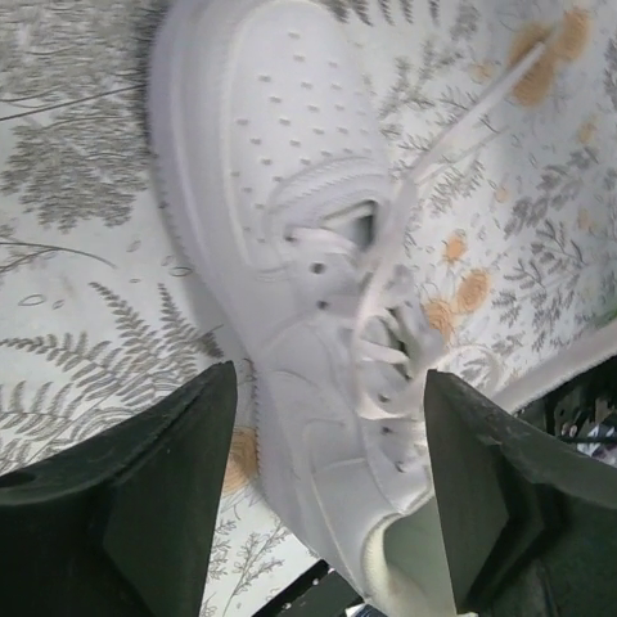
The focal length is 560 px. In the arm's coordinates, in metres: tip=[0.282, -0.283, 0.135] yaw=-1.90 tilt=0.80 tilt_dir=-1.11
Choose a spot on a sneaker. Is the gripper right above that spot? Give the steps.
Sneaker: at (289, 206)
Going straight down, the gripper lands at: (169, 280)
Gap right in the picture ≈ 0.022 m
Gap up in the picture ≈ 0.039 m
Picture right, in the arm's axes = (cos(yaw), sin(yaw)) = (cos(-1.90), sin(-1.90)) = (-0.323, -0.946)
Picture up, in the arm's axes = (-sin(yaw), cos(yaw)) = (0.946, -0.323)
Move = gap right * picture right + gap up * picture up = 0.022 * (-0.323, -0.946) + 0.039 * (0.946, -0.323) = (0.030, -0.033) m
New position = tip + move = (0.282, -0.283) + (0.030, -0.033) = (0.312, -0.316) m
Distance to move = sqrt(0.030^2 + (-0.033)^2) = 0.045 m
Lined up (within 0.02 m)? 0.045 >= 0.02, so no
